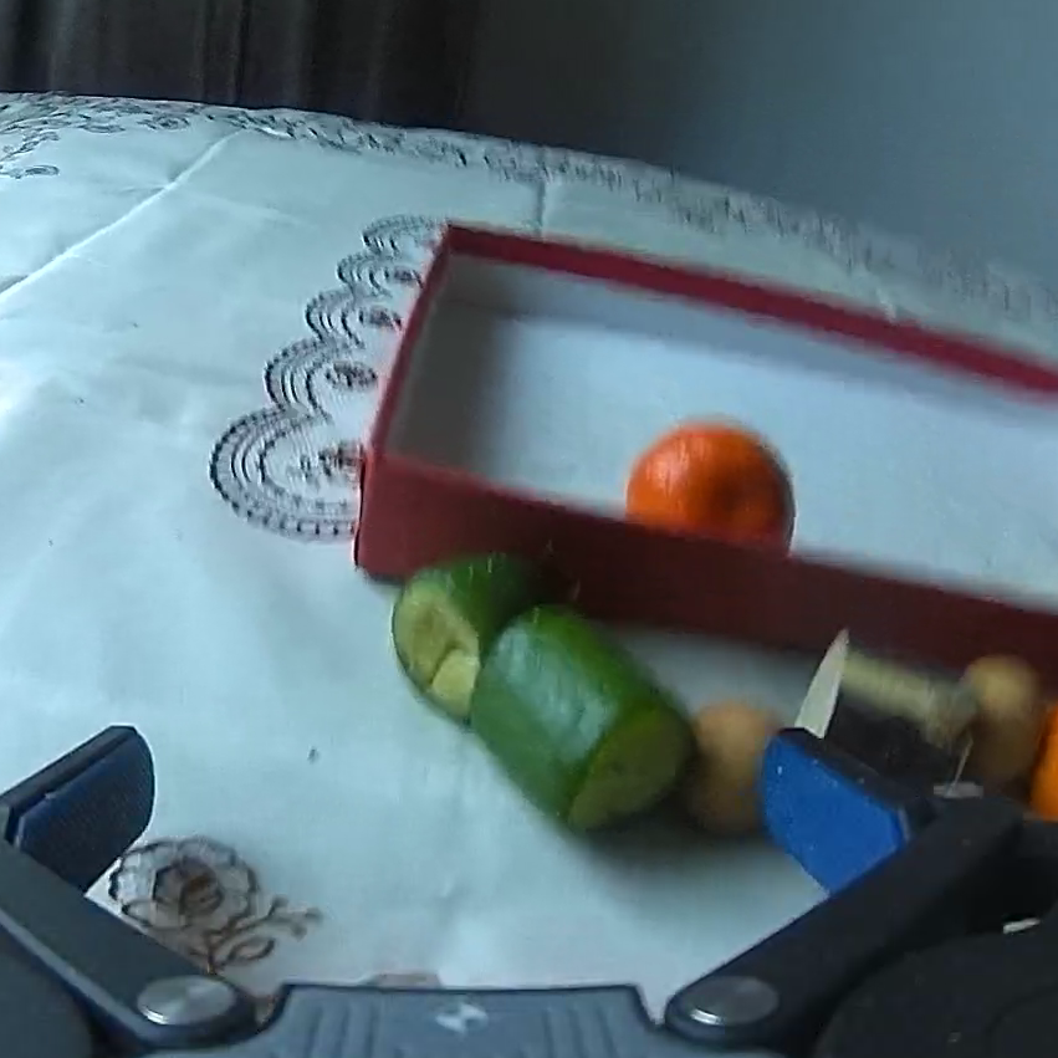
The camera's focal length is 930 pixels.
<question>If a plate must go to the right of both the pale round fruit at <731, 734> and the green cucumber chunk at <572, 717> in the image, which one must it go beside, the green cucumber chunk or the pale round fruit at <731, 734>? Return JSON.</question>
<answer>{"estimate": "the pale round fruit"}</answer>
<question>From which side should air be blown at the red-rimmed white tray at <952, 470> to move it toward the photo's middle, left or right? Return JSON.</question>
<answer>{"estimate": "right"}</answer>
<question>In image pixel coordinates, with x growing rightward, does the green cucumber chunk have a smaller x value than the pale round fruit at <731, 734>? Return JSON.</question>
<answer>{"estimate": "yes"}</answer>
